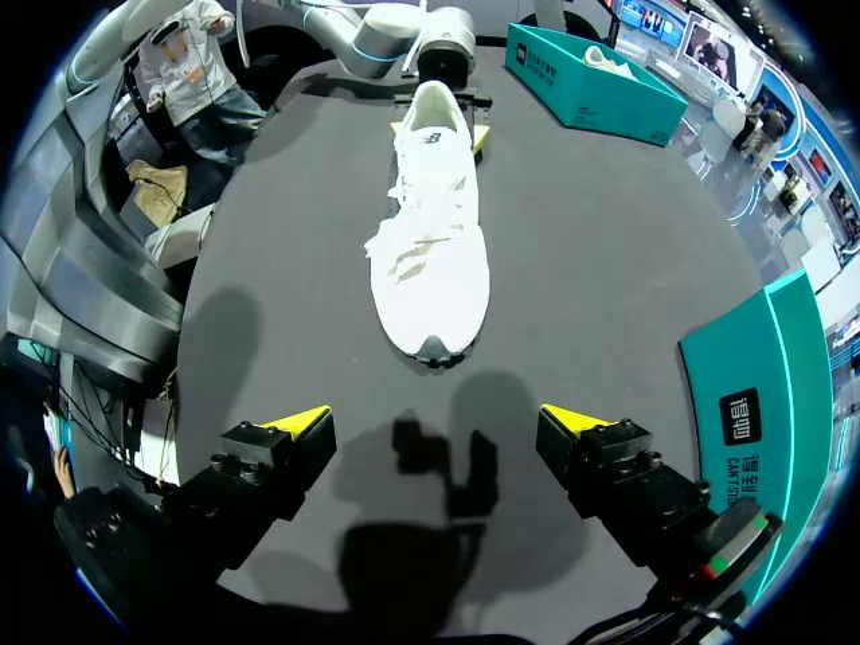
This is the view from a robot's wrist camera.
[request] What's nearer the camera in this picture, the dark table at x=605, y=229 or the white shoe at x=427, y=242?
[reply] white shoe
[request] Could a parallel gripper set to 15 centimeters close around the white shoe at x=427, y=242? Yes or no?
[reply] yes
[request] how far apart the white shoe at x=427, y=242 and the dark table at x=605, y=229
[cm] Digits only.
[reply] 24.4
